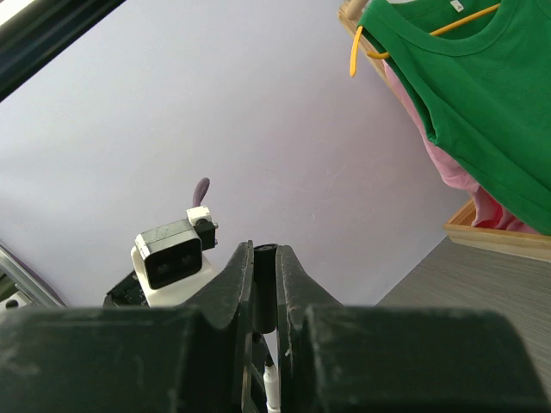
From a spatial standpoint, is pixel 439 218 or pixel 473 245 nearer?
pixel 473 245

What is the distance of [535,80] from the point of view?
1.476 ft

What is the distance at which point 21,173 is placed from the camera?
2.427ft

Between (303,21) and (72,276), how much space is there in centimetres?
81.2

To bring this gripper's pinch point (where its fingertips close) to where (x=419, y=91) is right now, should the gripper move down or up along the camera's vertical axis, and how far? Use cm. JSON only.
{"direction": "up", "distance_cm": 17.4}

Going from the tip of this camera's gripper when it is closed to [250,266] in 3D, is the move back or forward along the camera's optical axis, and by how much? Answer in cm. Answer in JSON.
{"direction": "back", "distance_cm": 3.7}

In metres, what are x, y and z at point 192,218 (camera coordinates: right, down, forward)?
(-0.062, 0.007, 0.266)

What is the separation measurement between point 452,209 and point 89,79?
950 millimetres

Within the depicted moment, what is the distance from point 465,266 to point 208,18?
795 mm

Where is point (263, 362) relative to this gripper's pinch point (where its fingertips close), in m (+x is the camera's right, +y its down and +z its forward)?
(-0.003, 0.083, 0.074)

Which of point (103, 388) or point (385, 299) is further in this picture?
point (385, 299)

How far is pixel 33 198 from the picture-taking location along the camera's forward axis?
29.42 inches

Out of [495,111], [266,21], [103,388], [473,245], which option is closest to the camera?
[103,388]

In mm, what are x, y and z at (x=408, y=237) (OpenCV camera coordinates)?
(364, 70, 893)

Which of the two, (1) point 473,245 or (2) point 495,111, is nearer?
(2) point 495,111

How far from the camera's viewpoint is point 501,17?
1.405 ft

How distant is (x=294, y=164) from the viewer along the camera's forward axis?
83.8 cm

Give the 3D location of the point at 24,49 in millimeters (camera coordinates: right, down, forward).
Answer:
(-1253, -819, 1702)

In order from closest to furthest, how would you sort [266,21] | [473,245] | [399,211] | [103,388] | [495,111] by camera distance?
[103,388]
[495,111]
[473,245]
[266,21]
[399,211]

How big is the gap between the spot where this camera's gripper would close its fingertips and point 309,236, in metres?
0.72

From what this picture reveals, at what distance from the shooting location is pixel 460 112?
452mm

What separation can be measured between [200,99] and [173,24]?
0.18 meters

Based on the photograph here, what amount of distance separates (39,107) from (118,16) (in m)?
0.27

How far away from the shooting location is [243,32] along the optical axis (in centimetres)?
79.1

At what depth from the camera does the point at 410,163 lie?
88.0 cm

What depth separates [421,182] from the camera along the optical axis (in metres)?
0.89

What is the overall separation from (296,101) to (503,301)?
595 mm
